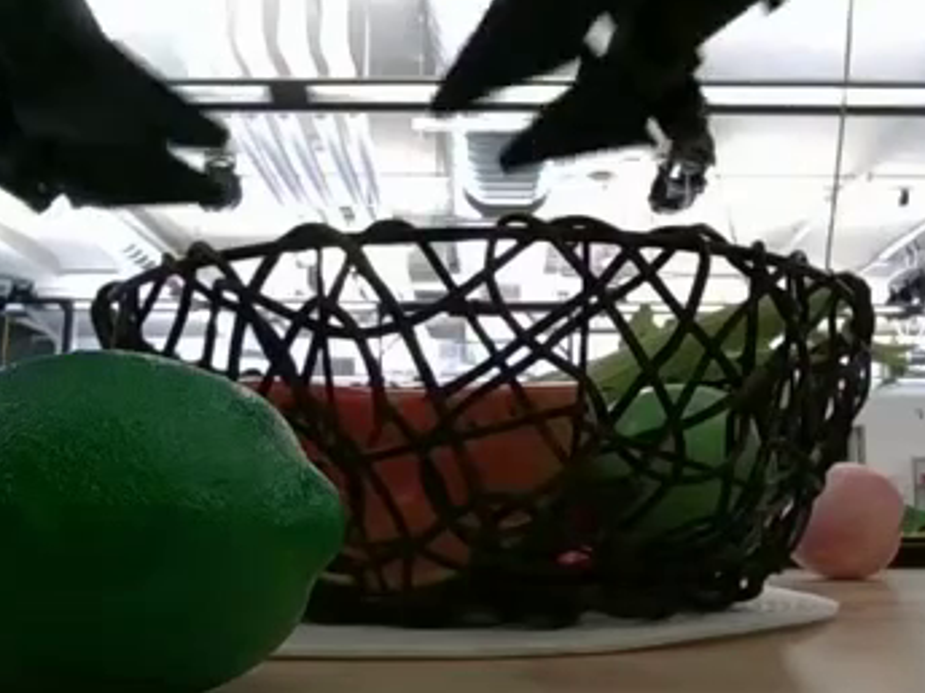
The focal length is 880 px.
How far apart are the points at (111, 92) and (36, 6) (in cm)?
3.7
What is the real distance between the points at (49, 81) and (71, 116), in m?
0.015
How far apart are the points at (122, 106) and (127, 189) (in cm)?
9.1
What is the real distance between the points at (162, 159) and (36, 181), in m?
0.065
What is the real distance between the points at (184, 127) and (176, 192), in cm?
8.1
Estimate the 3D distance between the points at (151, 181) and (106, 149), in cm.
2.6
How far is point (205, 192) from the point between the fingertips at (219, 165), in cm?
3.7
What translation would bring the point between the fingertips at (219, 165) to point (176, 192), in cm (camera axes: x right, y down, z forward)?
-3.0, 0.4, 2.9
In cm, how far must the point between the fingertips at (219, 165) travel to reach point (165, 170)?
4.6
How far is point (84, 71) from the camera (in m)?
0.341
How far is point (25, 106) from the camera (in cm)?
32.1
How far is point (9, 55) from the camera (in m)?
0.315
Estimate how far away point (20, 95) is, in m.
0.315
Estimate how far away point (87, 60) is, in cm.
34.1
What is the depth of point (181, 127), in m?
0.356
